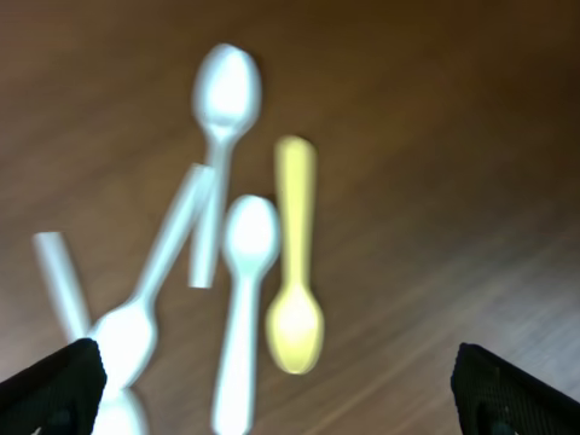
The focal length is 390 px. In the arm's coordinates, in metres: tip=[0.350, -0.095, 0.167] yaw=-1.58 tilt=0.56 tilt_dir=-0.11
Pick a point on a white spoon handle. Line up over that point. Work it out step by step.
White spoon handle: pixel (230, 418)
Going straight down, the gripper lands at: (261, 300)
Offset right in the picture ≈ -0.020 m
Offset up in the picture ≈ -0.078 m
Picture right, in the arm's axes = (cos(yaw), sin(yaw)) = (cos(-1.58), sin(-1.58)) = (-0.009, -1.000)
Picture up, in the arm's axes = (-sin(yaw), cos(yaw)) = (1.000, -0.009)
Move = offset right · picture right + offset up · picture up = -0.020 · (-0.009, -1.000) + (-0.078) · (1.000, -0.009) = (-0.078, 0.021) m
Goal = tip + move = (0.350, -0.095) + (-0.078, 0.021) = (0.272, -0.074) m
Distance to move = √((-0.078)² + 0.021²) = 0.081 m
Lined up before moving (within 0.02 m)? 0.081 ≥ 0.02, so no
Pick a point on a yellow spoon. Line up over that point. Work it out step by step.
Yellow spoon: pixel (295, 315)
Going straight down, the gripper lands at: (261, 300)
Offset right in the picture ≈ 0.023 m
Offset up in the picture ≈ -0.010 m
Picture right, in the arm's axes = (cos(yaw), sin(yaw)) = (cos(-1.58), sin(-1.58)) = (-0.009, -1.000)
Picture up, in the arm's axes = (-sin(yaw), cos(yaw)) = (1.000, -0.009)
Move = offset right · picture right + offset up · picture up = 0.023 · (-0.009, -1.000) + (-0.010) · (1.000, -0.009) = (-0.010, -0.023) m
Goal = tip + move = (0.350, -0.095) + (-0.010, -0.023) = (0.340, -0.118) m
Distance to move = √((-0.010)² + (-0.023)²) = 0.025 m
Lined up before moving (within 0.02 m)? 0.025 ≥ 0.02, so no
